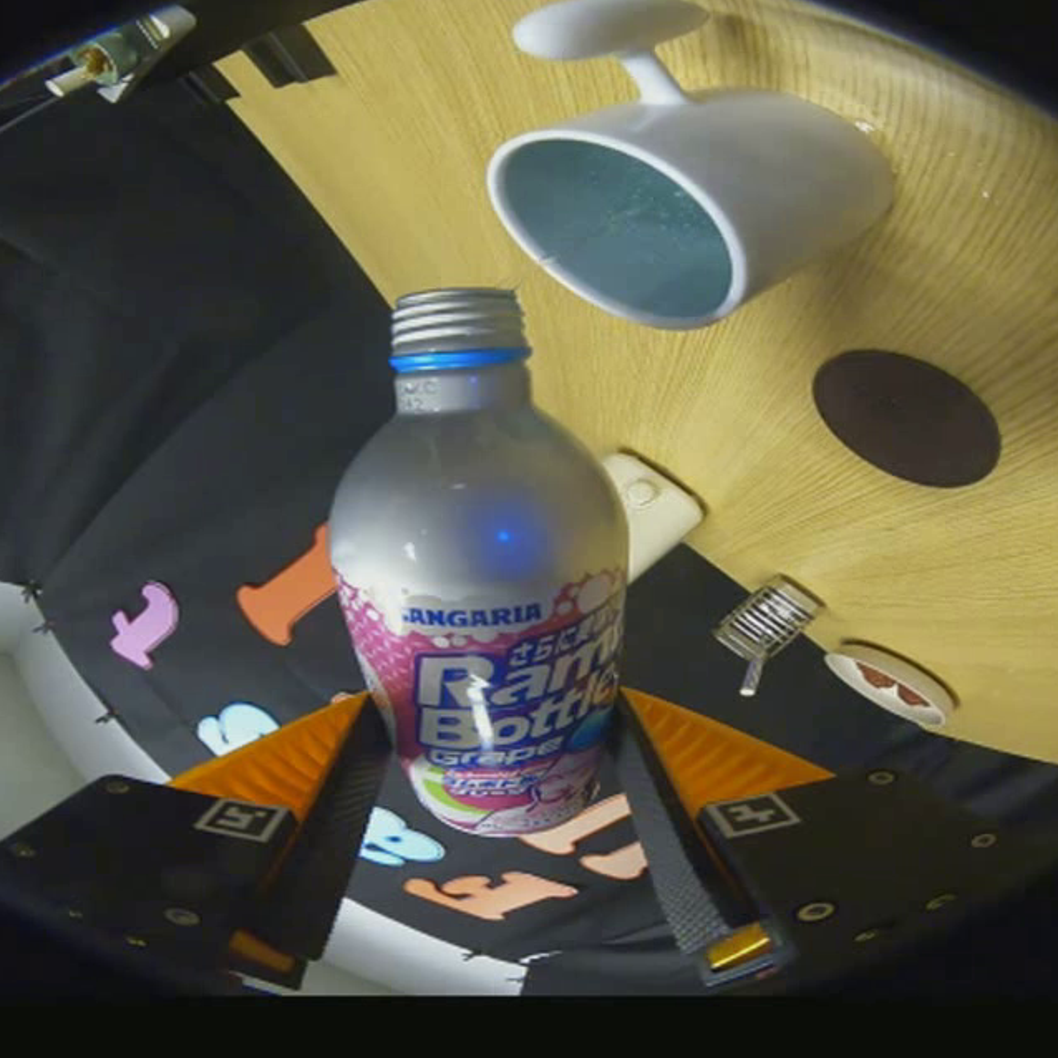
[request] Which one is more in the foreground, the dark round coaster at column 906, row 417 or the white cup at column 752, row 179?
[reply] The white cup.
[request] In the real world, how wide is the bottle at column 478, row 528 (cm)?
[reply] 5.6 cm.
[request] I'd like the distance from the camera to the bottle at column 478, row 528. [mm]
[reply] 89 mm.
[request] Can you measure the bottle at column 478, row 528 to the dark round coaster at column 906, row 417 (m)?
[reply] 0.168 m.
